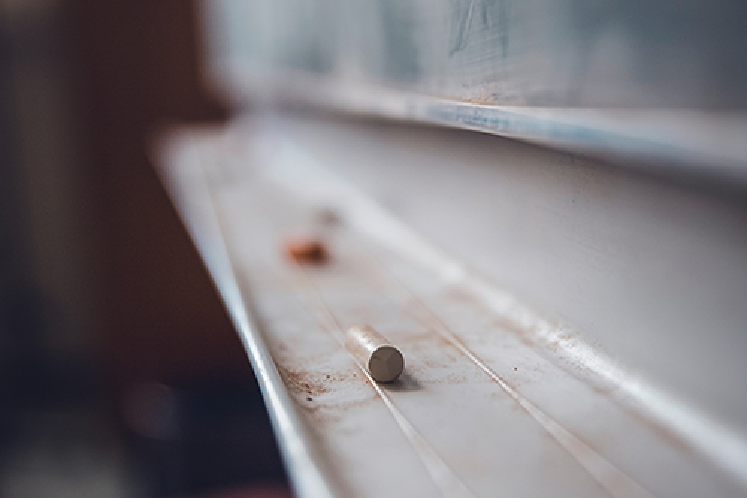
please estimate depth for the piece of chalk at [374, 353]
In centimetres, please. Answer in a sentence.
The image puts the piece of chalk at [374, 353] at a depth of 22.0 cm.
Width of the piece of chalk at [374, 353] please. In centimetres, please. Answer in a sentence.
The real-world width of the piece of chalk at [374, 353] is close to 0.9 cm.
